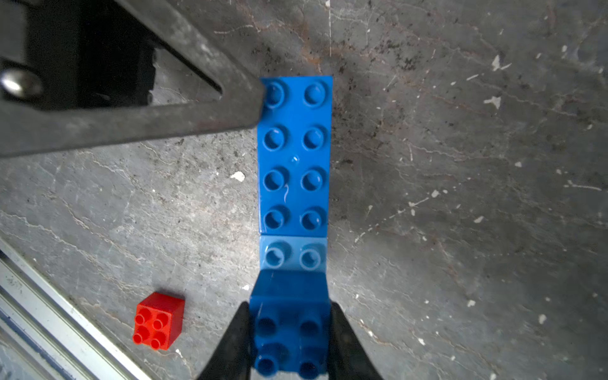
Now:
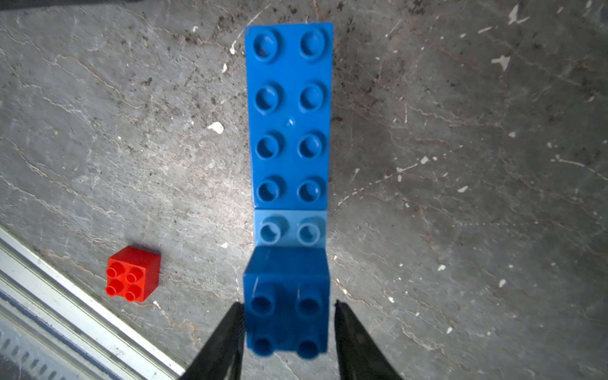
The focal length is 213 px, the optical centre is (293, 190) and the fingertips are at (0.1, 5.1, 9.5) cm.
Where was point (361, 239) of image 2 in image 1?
[382, 275]
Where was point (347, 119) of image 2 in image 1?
[356, 161]
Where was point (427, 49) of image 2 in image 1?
[422, 97]
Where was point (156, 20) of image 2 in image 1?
[189, 93]
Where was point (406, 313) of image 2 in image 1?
[440, 357]
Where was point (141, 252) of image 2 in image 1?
[167, 298]
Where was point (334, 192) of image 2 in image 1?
[350, 229]
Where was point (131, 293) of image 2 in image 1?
[157, 340]
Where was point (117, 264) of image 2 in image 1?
[145, 310]
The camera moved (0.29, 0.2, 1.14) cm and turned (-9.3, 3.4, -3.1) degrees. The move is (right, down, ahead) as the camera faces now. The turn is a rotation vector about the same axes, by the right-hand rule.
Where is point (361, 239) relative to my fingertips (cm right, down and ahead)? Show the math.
In image 1: (382, 275)
Lens distortion: small
Without the rotation = (382, 275) rotated by (9.3, -3.4, 3.1) degrees = (360, 240)
Shift in x = 360 - 361 = -1 px, too small to triangulate
Estimated depth: about 17.4 cm
Right of the camera: about 5.6 cm
Down from the camera: about 3.7 cm
From the fingertips = (right, down, depth) - fingertips = (5.6, 3.7, 17.4) - (0.1, 5.1, 9.5) = (5.5, -1.4, 7.9) cm
Between the fingers? no
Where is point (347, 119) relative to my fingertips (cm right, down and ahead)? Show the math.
In image 1: (356, 161)
Lens distortion: small, but non-square pixels can throw off triangulation
Estimated depth: about 15.3 cm
Right of the camera: about 3.9 cm
Down from the camera: about -4.8 cm
From the fingertips = (right, down, depth) - fingertips = (3.9, -4.8, 15.3) - (0.1, 5.1, 9.5) = (3.8, -9.9, 5.8) cm
Between the fingers? no
